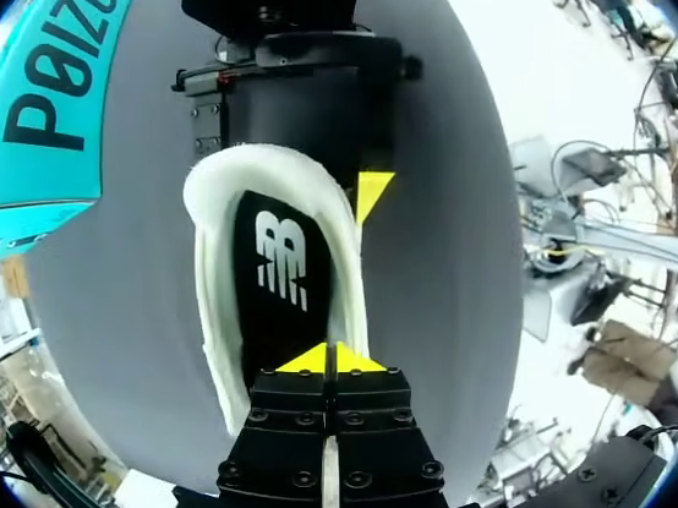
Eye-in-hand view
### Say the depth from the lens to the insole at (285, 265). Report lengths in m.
~0.152m

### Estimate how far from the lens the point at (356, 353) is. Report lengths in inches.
~4.4in

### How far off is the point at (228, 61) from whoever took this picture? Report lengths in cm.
~10.9cm

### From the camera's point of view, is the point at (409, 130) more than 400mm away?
no

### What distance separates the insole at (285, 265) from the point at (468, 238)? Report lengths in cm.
~14.4cm

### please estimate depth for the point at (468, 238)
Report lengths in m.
~0.192m

